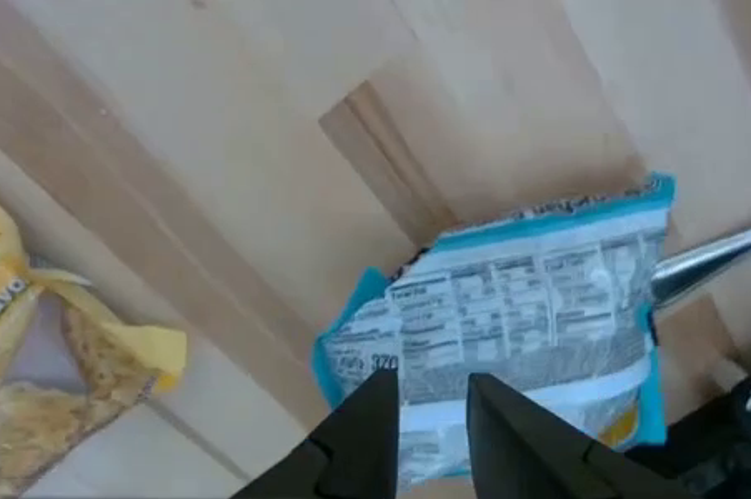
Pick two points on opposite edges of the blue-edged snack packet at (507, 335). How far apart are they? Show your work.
Actual size ≈ 11.7 cm
Edge pixels: (332, 368), (651, 309)
Size in the image = √((651 − 332)² + (368 − 309)²) = 324 px
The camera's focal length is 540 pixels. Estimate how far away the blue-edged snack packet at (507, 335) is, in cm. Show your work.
Distance from the camera = focal length × actual size ÷ size in the image = 540 × 11.7 ÷ 324 = 19.5 cm
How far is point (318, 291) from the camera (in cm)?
21.4
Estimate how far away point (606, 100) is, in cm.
19.2
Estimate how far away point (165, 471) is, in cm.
24.8
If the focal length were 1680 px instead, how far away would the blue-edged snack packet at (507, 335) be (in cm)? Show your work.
Distance from the camera = focal length × actual size ÷ size in the image = 1680 × 11.7 ÷ 324 = 60.7 cm
